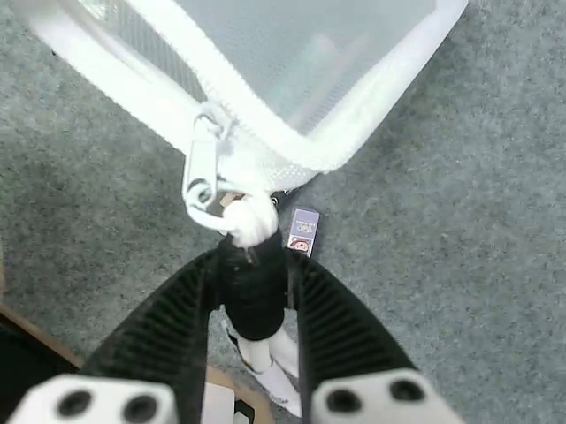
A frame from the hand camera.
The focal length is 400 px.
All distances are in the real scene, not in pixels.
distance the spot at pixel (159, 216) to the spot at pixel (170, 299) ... 158 millimetres
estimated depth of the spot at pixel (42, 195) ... 246 millimetres
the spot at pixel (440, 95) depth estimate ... 256 millimetres
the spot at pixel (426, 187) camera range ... 264 millimetres
